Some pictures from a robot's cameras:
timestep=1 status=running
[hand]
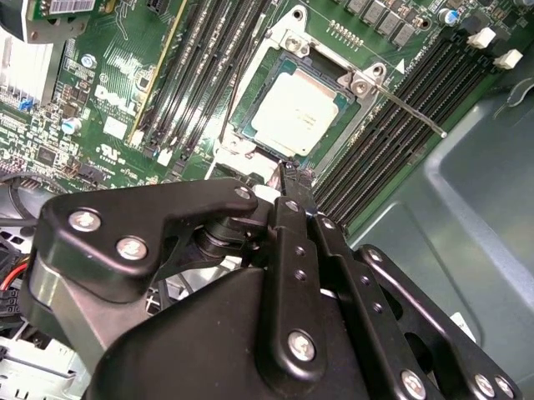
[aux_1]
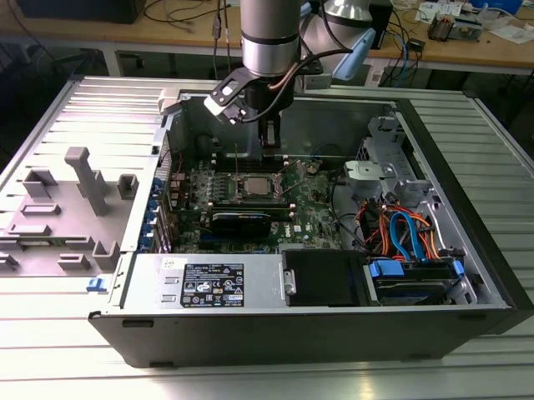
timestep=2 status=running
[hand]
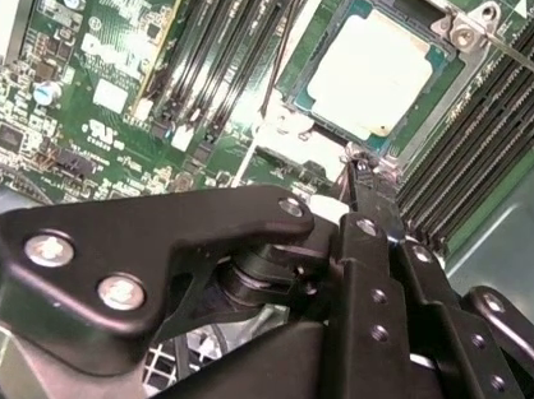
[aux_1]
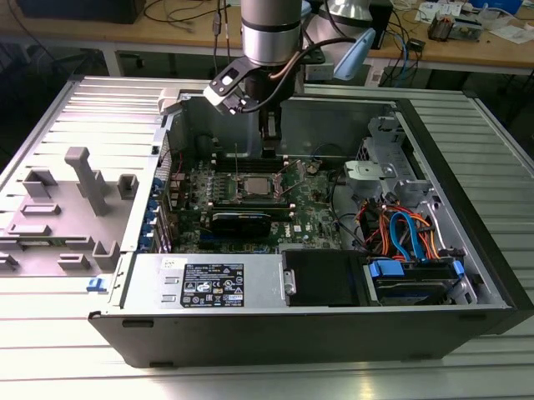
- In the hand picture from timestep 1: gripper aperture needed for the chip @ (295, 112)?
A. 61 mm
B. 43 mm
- B
